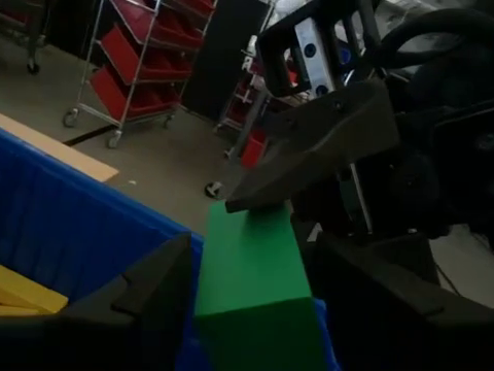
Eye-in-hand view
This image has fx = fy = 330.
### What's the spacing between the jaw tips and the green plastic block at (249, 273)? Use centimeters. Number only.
1.4

